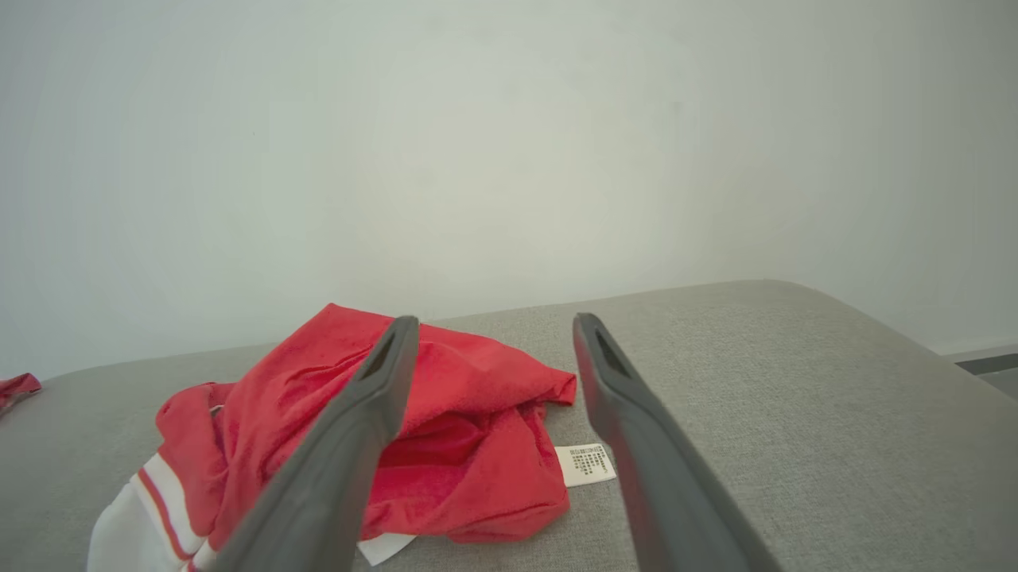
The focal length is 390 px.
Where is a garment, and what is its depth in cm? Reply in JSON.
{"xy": [468, 485], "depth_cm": 19.2}
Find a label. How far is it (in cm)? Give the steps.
Pixel: (584, 461)
Opposite edges: (582, 445), (589, 483)
Size in the image = sqrt((589 - 582)**2 + (483 - 445)**2) = 39 px
True size ~ 2.4 cm
Depth = focal length * true size / size in the image = 390 * 2.4 / 39 = 24.0 cm
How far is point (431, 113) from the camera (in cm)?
51.6
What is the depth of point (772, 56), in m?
0.48
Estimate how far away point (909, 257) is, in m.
0.58
